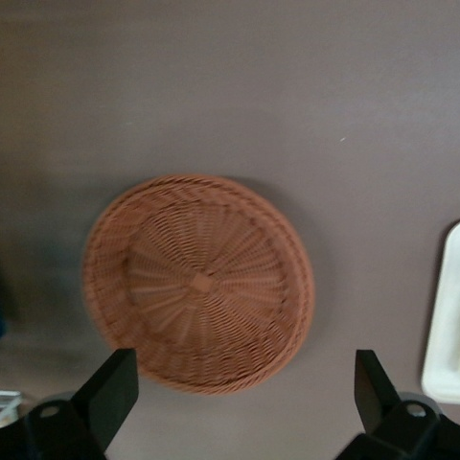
Tell me whether the jaws would still fall short of the round brown wicker basket at [197, 284] once pushed 200 mm along their axis. Return a boolean. True
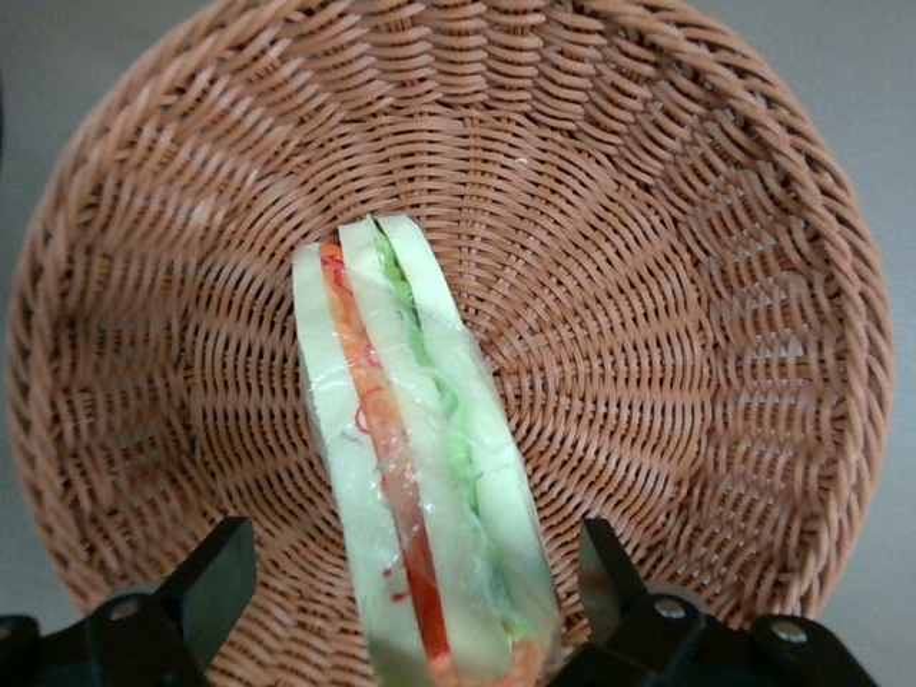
Tell me whether the jaws would still fall short of the basket at [687, 285] once pushed 45 mm along their axis. Return a boolean. True
